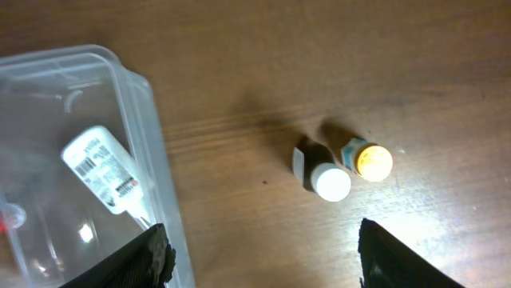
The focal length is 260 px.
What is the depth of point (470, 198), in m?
0.346
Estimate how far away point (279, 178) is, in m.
0.335
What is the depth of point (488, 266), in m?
0.362
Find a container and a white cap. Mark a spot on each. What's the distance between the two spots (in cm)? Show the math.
Container: at (69, 90), depth ≈ 31.3 cm
White cap: at (330, 180), depth ≈ 22.2 cm
Difference in the image plane ≈ 30.5 cm
Depth difference = 31.3 - 22.2 = 9.1 cm
Distance = √(difference in the image plane² + depth difference²) = √(30.5² + 9.1²) = 31.8 cm
